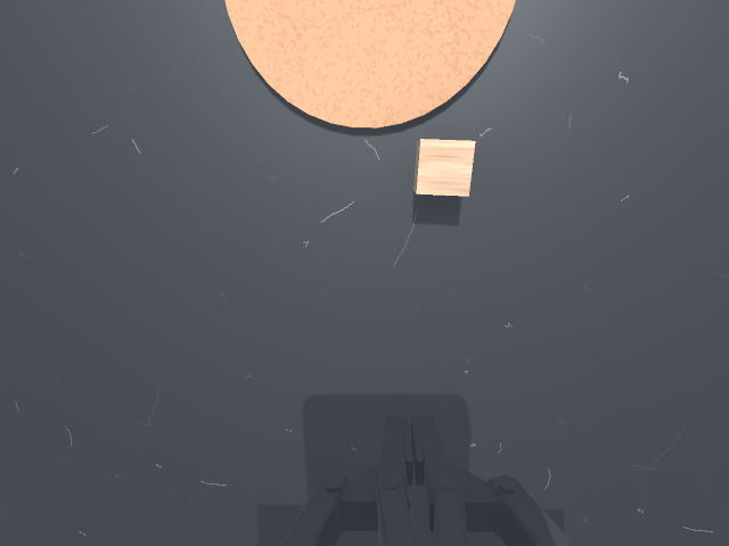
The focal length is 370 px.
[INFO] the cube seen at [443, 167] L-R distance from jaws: Right by 0.011 metres.
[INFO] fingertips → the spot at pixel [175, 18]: 0.171 metres.
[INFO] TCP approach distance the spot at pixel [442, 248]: 0.045 metres.
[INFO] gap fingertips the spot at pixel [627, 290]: 0.108 metres.
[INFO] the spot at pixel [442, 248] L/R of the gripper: Right.
